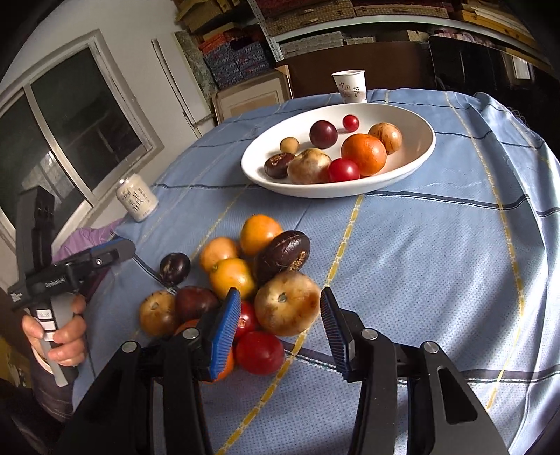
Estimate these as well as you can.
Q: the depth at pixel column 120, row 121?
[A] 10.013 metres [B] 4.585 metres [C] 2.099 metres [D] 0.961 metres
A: D
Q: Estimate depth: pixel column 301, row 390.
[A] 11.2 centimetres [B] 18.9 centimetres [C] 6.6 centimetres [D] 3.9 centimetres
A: A
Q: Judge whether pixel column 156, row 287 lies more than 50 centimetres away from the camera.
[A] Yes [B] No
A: B
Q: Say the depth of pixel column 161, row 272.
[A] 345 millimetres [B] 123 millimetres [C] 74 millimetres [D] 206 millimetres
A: D
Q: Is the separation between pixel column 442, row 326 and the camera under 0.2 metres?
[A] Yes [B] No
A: A
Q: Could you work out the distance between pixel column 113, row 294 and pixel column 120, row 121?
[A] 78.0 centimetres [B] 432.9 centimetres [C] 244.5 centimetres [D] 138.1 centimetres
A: D
